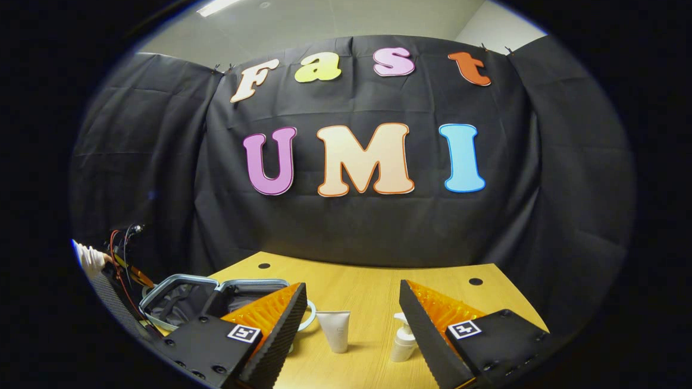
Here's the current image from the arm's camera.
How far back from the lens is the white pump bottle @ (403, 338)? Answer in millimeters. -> 226 mm
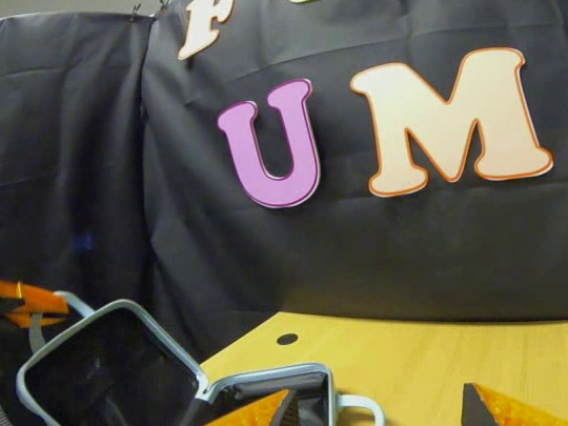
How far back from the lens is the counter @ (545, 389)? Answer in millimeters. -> 342 mm
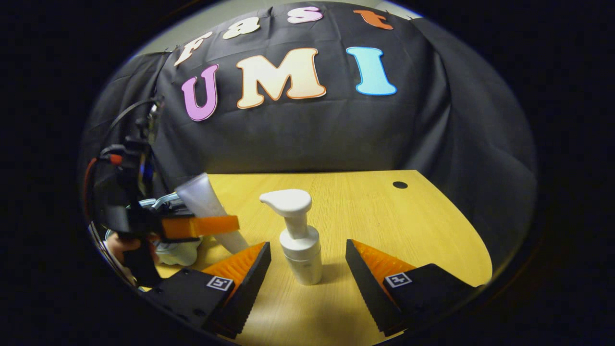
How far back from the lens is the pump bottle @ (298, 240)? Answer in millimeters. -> 152 mm
